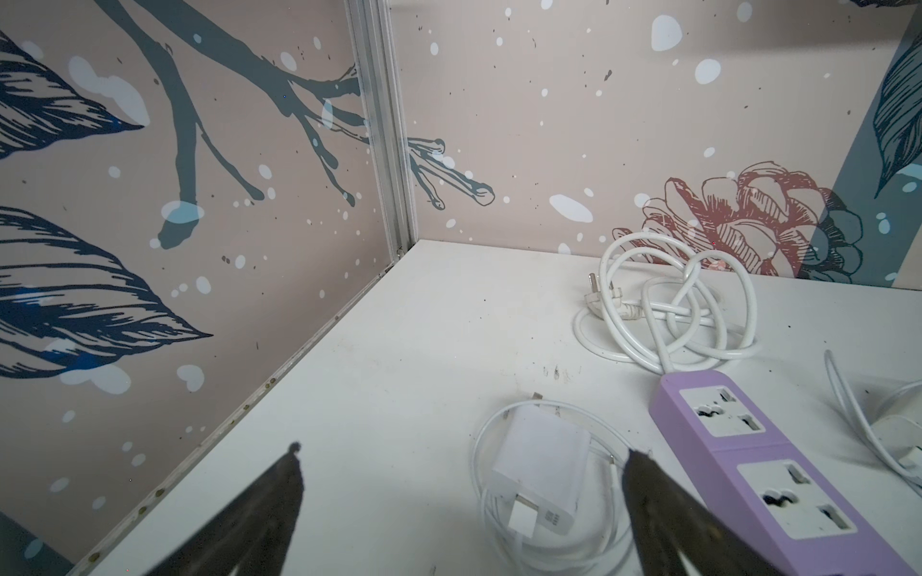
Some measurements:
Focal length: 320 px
(1) To reach the lilac power strip, which way would the white charger plug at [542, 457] need to slide across the image, right or left?
Solution: Right
(2) Should the gripper move up or down in the image if it needs to get away from the lilac power strip?
Solution: Up
(3) After the gripper moves 100 mm in its pointing direction, are the fingertips short of the point level with the white charger plug?
Solution: No
(4) Would the fingertips undershoot the level of the lilac power strip were the gripper moved 30 mm forward along its axis?
Solution: Yes
